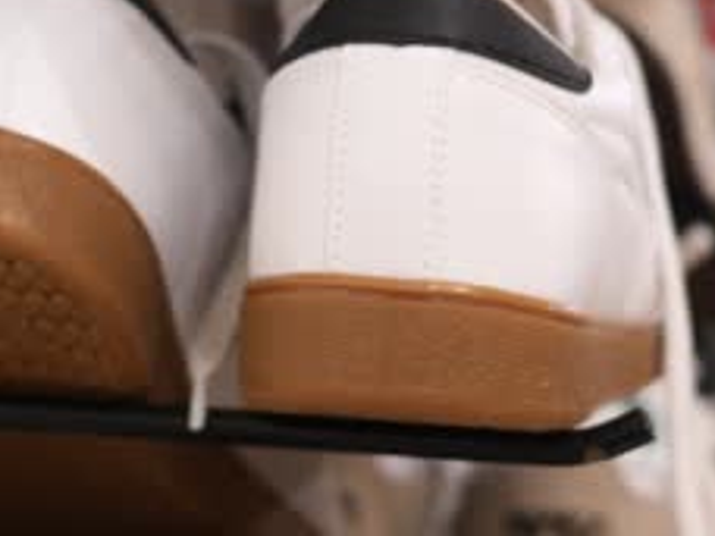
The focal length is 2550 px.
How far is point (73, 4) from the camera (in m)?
0.506
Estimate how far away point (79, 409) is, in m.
0.490
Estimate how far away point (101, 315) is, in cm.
47.8
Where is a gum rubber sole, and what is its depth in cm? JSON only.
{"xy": [434, 355], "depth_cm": 46.7}
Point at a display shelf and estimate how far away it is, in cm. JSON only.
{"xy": [261, 430], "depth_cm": 48.7}
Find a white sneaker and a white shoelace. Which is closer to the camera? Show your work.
White sneaker: at (456, 202), depth ≈ 47.2 cm
White shoelace: at (236, 271), depth ≈ 53.1 cm
Compare the depths: 47.2 < 53.1
Closer to the camera: white sneaker
